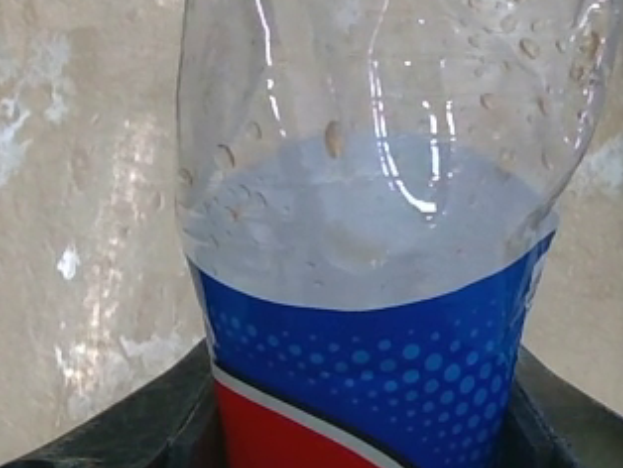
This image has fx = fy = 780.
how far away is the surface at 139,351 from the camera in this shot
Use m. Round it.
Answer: 0.26 meters
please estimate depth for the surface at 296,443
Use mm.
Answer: 86 millimeters
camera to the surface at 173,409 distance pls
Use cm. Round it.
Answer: 9 centimeters
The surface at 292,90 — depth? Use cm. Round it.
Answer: 8 centimeters
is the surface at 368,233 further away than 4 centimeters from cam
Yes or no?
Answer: yes
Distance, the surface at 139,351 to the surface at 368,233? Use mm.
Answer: 188 millimeters
